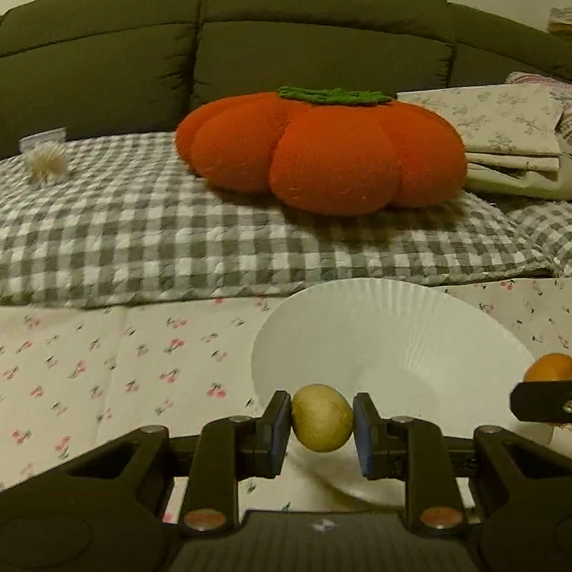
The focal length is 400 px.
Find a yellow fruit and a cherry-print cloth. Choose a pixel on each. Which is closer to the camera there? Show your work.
Yellow fruit: pixel (320, 410), depth ≈ 13.8 cm
Cherry-print cloth: pixel (35, 388), depth ≈ 25.6 cm
Depths: 13.8 < 25.6
Closer: yellow fruit
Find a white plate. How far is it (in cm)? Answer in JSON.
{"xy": [428, 357], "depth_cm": 31.3}
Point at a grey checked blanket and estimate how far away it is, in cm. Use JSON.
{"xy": [134, 230], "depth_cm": 35.7}
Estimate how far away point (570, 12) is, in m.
0.836
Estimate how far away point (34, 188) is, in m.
0.434
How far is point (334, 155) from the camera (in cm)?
35.5
